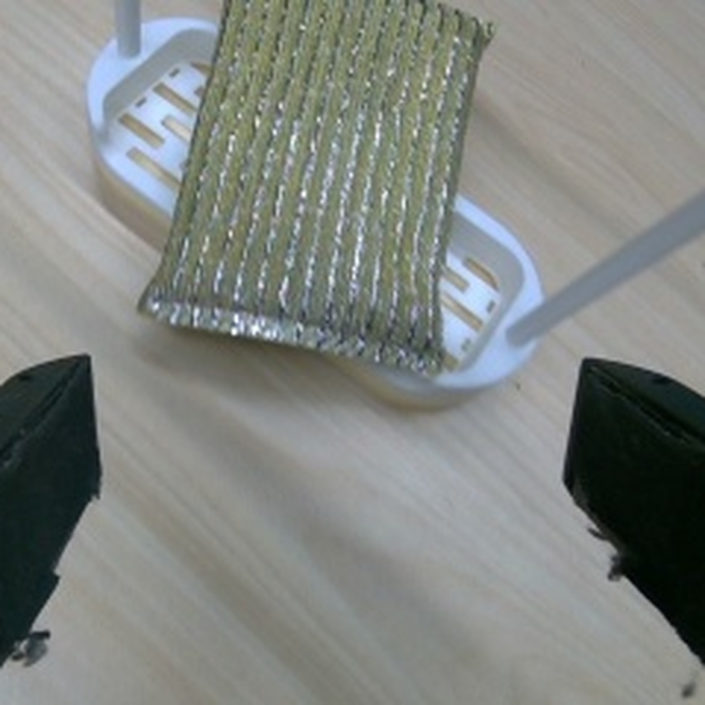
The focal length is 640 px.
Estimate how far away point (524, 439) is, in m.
0.22
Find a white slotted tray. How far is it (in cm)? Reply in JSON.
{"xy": [483, 315], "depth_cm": 21.7}
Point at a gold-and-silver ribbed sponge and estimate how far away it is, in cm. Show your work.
Position in the image: (324, 177)
Opposite edges: (193, 141), (455, 193)
Size in pixels = sqrt((455 - 193)^2 + (193 - 141)^2) = 267 px
Actual size ≈ 8.3 cm
Distance from the camera = focal length * actual size / size in pixels = 640 * 8.3 / 267 = 19.9 cm
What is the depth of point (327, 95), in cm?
19.9
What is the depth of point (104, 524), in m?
0.19
